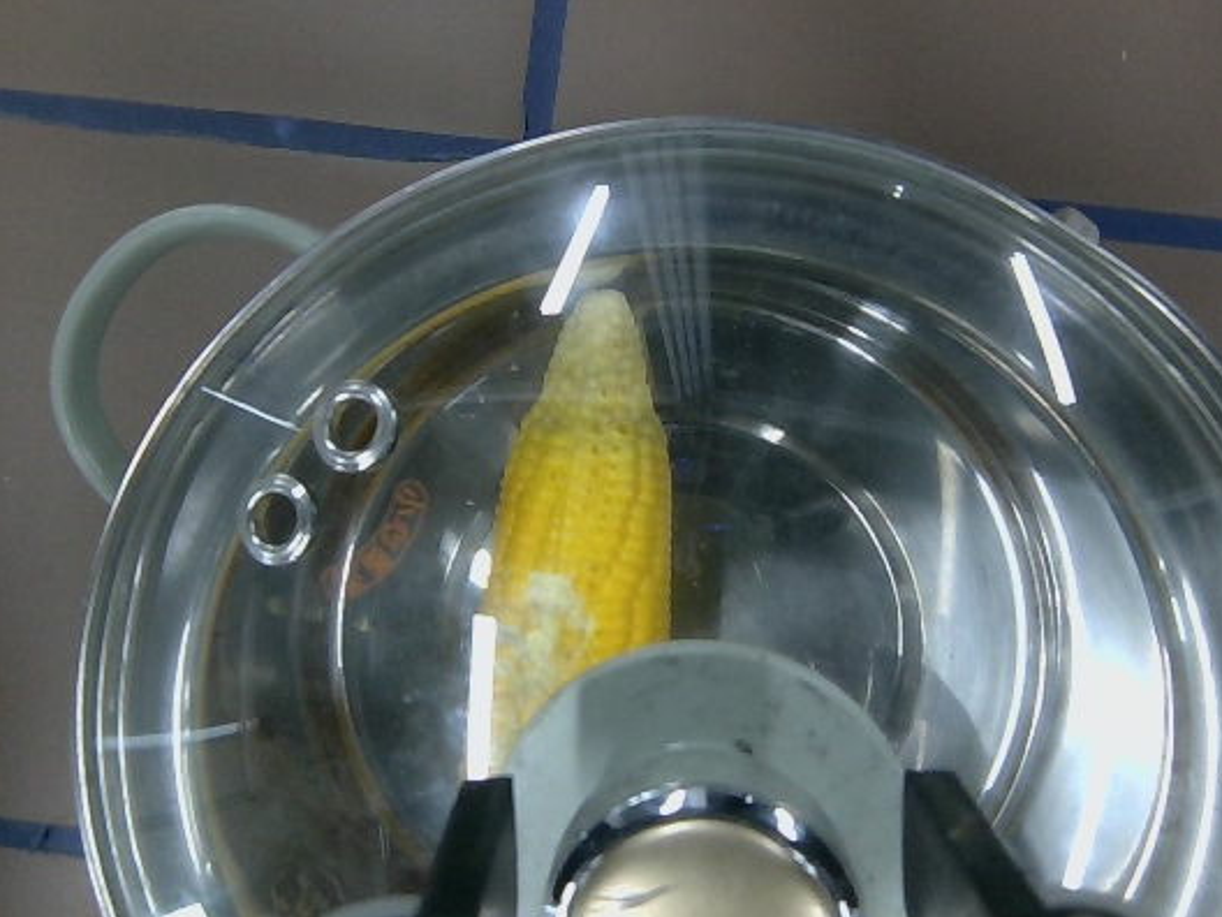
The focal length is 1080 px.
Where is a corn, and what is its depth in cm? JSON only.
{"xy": [579, 577], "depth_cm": 24.5}
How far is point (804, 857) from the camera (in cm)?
15.1
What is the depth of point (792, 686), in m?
0.175
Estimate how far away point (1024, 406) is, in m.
0.228
